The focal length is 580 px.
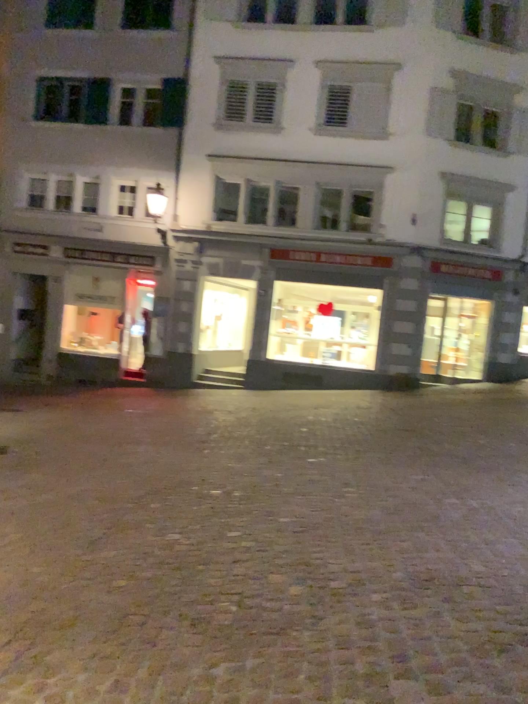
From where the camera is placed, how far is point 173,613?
2703 millimetres

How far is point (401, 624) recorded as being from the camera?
8.35ft

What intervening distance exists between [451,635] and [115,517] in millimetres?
2529

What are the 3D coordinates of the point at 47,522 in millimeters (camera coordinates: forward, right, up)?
(4070, -1508, -1243)

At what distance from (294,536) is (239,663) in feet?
5.00

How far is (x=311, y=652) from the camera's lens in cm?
232

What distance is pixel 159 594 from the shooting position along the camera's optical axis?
2.91m

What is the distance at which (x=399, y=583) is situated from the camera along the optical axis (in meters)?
2.99

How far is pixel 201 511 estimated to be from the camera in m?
4.30

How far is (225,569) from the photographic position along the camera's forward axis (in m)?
3.22

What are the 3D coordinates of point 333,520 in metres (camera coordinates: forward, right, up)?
(4.09, 0.49, -1.23)

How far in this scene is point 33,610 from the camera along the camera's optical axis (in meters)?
2.76

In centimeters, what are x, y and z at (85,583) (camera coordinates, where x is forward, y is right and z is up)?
(307, -94, -126)

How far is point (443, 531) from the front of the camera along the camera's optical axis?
3803mm
